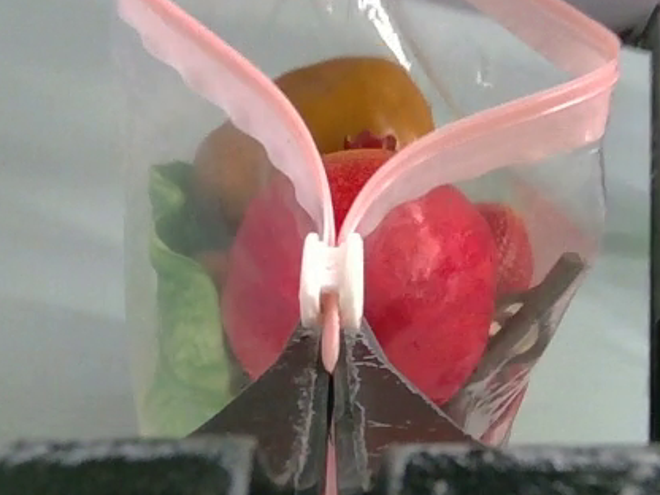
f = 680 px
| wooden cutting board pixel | not in view |
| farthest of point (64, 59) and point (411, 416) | point (64, 59) |
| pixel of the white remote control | not in the image |
